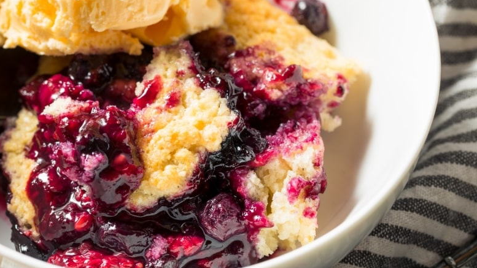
Q: Kindly provide the distance between the point at (182, 105) and the blueberry at (312, 14).
A: 2.0 inches
Q: Compute the depth of the blueberry at (312, 14) in camera coordinates.
A: 9.4 inches
Q: What is the distance between the point at (175, 113) and the point at (21, 198), measured point to point?
A: 1.6 inches
